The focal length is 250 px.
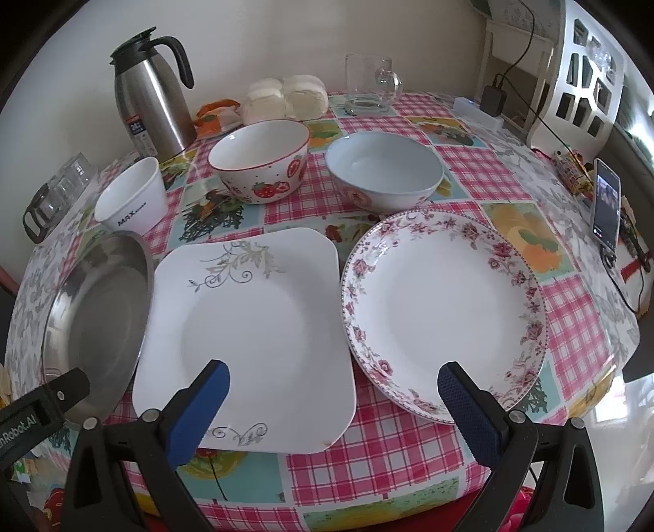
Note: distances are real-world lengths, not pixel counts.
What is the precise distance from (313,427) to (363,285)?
109mm

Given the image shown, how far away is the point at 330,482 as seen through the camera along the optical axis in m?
0.133

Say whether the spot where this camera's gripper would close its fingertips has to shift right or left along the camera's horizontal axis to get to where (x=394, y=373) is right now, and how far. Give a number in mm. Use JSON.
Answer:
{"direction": "right", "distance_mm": 42}

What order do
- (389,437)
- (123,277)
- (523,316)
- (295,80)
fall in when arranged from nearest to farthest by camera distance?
1. (389,437)
2. (523,316)
3. (123,277)
4. (295,80)

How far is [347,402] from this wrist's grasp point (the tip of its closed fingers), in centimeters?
3.4

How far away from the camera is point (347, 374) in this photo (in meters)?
0.149

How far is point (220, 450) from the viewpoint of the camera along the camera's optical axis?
0.470 feet

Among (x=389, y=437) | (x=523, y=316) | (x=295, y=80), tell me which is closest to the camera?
(x=389, y=437)

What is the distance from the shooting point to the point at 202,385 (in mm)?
80

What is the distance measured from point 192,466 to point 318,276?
0.596 feet

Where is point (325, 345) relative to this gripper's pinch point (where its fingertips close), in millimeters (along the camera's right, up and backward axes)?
(-5, -4, -44)

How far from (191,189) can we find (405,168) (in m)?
0.277

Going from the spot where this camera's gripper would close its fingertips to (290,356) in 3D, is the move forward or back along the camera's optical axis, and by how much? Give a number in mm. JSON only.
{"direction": "forward", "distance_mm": 47}

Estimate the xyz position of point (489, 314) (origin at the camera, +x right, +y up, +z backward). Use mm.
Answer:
(137, -23, -187)

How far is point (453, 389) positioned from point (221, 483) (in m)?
0.170

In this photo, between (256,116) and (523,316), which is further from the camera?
(256,116)

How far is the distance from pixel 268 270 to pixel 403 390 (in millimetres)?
142

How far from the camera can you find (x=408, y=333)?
0.182m

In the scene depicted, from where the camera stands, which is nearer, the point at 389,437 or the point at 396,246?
the point at 389,437

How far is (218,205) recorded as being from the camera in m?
0.268

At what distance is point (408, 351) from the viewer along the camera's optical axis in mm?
175

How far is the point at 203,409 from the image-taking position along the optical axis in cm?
7.7

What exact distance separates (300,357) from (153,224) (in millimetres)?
260

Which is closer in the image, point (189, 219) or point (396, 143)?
point (396, 143)

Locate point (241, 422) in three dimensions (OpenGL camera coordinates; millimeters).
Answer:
(-62, -92, -147)

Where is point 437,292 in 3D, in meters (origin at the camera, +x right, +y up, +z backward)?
(0.089, -0.003, -0.199)

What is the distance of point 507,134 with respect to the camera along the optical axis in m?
0.368
